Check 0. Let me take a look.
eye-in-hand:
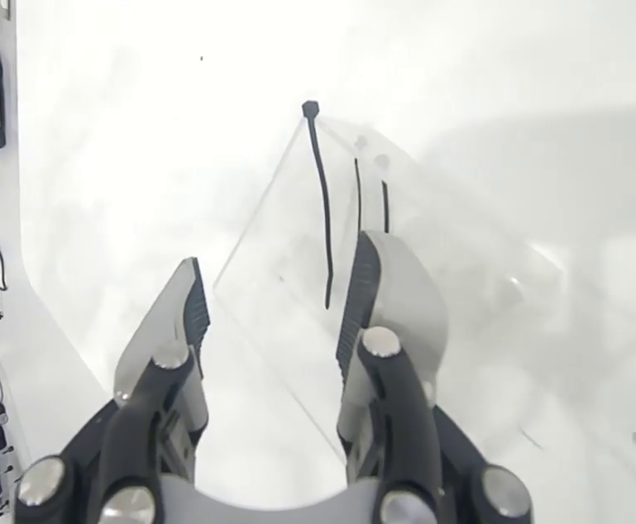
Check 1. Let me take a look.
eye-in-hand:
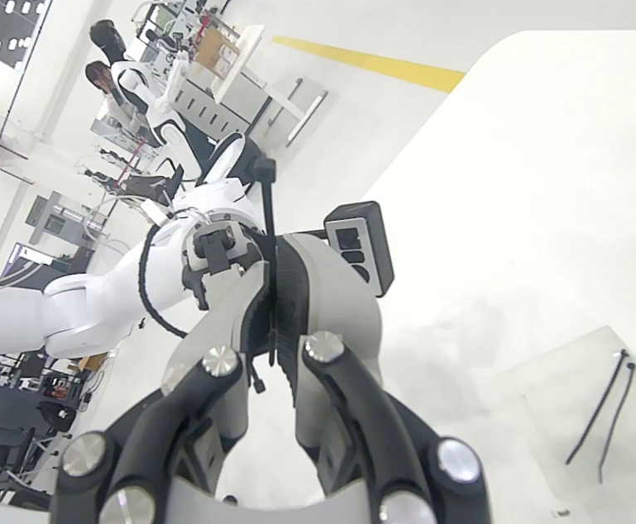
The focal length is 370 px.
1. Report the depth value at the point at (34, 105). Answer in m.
5.386 m
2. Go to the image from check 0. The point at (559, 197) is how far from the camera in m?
0.126 m
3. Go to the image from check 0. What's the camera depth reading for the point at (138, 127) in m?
0.245 m
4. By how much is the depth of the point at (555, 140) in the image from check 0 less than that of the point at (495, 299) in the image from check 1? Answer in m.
0.289 m
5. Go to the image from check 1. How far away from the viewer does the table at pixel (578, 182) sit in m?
0.408 m
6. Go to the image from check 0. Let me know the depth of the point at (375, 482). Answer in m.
0.067 m
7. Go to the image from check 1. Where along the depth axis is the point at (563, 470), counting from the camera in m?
0.313 m
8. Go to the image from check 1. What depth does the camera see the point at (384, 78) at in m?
2.178 m
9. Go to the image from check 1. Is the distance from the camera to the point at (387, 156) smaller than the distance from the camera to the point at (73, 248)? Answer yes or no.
yes
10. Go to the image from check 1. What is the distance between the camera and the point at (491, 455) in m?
0.351 m
